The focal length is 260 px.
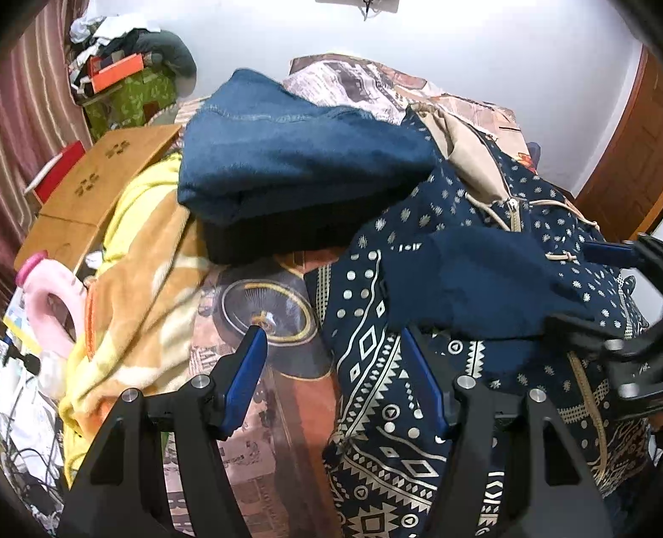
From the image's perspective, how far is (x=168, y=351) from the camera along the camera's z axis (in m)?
0.207

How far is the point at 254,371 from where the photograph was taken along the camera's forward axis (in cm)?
9.5

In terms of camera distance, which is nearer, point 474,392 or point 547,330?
point 474,392

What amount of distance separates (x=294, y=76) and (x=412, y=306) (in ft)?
1.893

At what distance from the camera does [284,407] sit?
0.661 ft

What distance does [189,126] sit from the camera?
0.648 feet

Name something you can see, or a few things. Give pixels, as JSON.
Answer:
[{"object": "patterned hoodie", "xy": [418, 395]}]

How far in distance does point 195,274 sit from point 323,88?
1.497ft

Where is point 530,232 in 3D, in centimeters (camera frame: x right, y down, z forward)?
(24.6, -4.4, 25.1)

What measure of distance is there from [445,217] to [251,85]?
298mm

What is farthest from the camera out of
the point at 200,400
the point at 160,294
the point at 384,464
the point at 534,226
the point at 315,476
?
the point at 534,226

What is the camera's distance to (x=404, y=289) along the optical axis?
213 millimetres

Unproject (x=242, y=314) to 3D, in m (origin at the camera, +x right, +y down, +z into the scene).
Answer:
(-0.090, 0.047, 0.253)

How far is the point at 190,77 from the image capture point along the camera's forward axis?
1.066m

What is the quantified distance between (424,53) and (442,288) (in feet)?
4.735

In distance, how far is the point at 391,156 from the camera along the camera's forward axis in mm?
206

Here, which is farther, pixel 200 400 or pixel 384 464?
pixel 384 464

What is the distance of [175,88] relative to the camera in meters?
1.091
